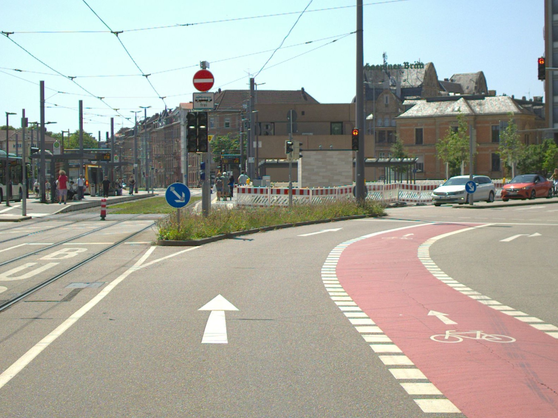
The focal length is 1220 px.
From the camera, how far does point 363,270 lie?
21.8 metres

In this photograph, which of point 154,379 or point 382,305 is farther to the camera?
point 382,305

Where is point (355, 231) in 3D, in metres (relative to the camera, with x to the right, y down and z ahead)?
(2.21, 0.63, 35.20)

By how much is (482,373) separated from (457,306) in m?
5.26

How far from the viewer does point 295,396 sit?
9030 mm

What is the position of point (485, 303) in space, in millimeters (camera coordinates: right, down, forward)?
(2689, 1219, 15954)

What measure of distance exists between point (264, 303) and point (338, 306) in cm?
102

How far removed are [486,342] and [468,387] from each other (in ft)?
8.26

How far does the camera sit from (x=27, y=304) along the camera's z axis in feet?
51.6

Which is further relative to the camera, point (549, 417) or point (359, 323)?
point (359, 323)

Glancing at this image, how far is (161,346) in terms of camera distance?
38.1 feet

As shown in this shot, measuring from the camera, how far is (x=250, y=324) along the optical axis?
13.4 meters

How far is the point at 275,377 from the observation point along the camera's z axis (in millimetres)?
9843

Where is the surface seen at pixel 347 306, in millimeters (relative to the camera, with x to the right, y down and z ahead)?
(860, 1221, 15367)

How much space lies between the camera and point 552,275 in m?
21.2

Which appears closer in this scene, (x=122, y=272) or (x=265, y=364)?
(x=265, y=364)

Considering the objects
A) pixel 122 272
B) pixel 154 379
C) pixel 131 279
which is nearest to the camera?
pixel 154 379

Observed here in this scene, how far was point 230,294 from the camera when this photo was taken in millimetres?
16835

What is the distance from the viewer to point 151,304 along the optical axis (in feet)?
50.7

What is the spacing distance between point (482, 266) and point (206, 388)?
568 inches

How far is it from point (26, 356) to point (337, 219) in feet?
98.9

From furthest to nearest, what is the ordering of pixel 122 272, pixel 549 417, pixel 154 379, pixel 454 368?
1. pixel 122 272
2. pixel 454 368
3. pixel 154 379
4. pixel 549 417

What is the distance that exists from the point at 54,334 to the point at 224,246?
15377 mm
